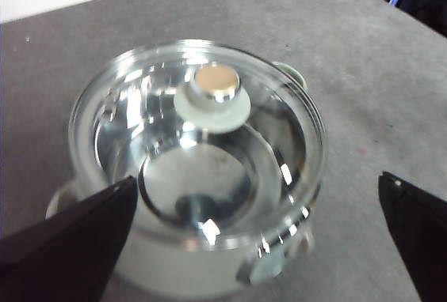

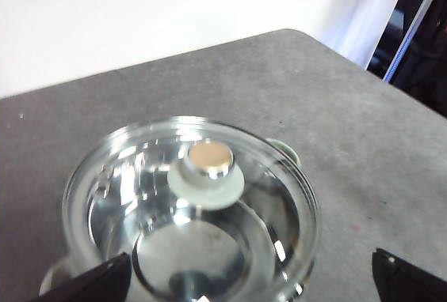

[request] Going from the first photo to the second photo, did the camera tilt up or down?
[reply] up
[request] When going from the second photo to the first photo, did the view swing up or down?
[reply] down
